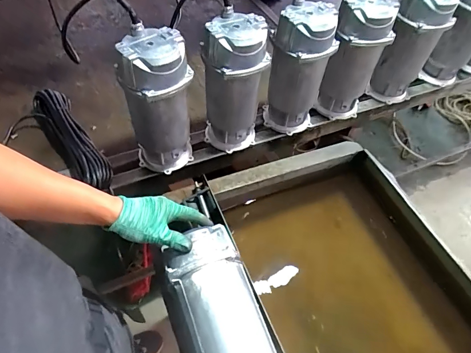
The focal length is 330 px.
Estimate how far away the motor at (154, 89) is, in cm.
70.6
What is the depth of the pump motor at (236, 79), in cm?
75.3
